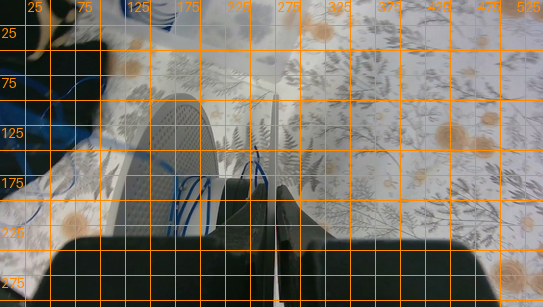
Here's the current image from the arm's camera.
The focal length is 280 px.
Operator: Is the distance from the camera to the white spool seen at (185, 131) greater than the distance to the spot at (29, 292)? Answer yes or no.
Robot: no
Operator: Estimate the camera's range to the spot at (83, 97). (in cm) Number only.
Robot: 37.7
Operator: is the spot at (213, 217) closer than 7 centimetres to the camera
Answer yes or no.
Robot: no
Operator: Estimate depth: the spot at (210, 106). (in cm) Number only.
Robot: 39.0
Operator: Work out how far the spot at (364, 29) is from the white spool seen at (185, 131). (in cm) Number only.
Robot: 31.8
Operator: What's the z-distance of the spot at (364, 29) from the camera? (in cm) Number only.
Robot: 38.5
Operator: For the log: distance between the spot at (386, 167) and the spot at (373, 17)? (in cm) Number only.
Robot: 21.2
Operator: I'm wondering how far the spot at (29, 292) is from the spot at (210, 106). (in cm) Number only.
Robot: 36.0
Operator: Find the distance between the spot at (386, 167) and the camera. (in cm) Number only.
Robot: 36.1
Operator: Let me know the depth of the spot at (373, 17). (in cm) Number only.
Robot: 38.5
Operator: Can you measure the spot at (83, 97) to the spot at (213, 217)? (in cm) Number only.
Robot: 33.1
